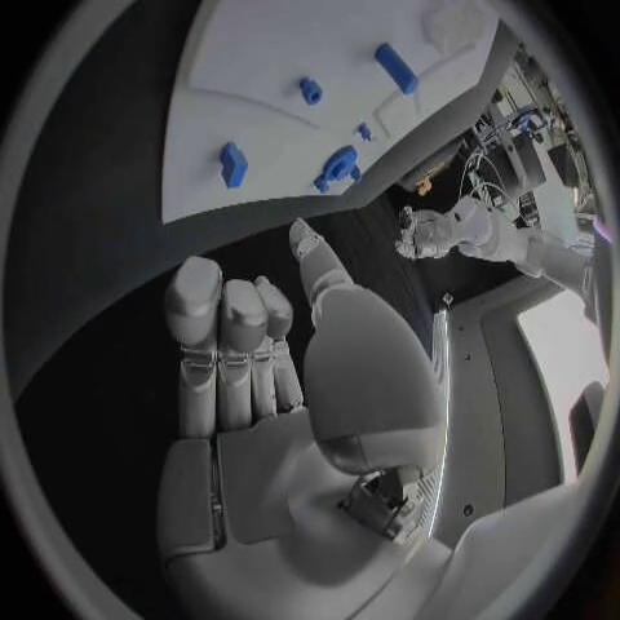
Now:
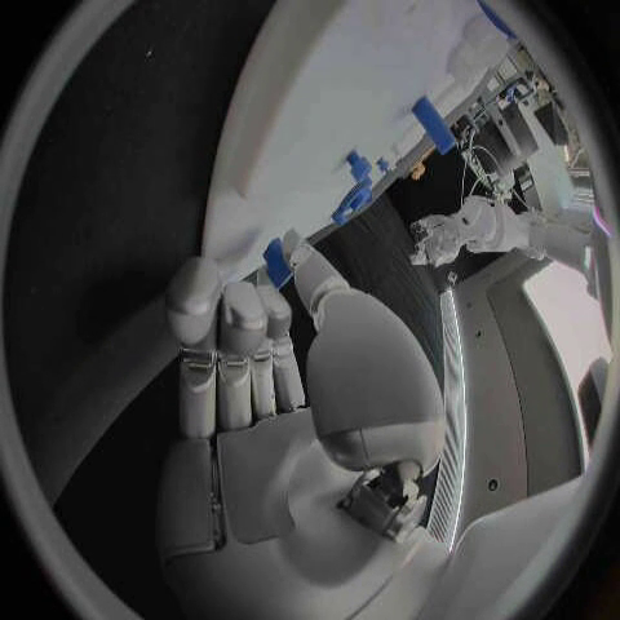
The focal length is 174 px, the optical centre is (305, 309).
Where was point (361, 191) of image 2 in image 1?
[343, 158]
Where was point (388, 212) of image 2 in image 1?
[390, 222]
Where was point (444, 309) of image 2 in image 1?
[436, 328]
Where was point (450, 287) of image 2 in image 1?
[444, 308]
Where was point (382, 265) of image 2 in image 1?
[377, 270]
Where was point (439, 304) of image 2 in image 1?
[432, 322]
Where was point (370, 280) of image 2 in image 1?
[362, 282]
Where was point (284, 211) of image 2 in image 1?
[248, 139]
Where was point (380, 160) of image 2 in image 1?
[362, 127]
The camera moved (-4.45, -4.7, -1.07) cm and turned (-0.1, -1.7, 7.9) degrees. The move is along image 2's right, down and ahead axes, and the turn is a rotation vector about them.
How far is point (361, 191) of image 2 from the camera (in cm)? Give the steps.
Same point in image 1: (343, 158)
Lens distortion: too large to triangulate
Depth ≈ 22.5 cm
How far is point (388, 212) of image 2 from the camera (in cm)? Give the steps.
Same point in image 1: (390, 222)
Lens distortion: too large to triangulate
Depth ≈ 193.4 cm
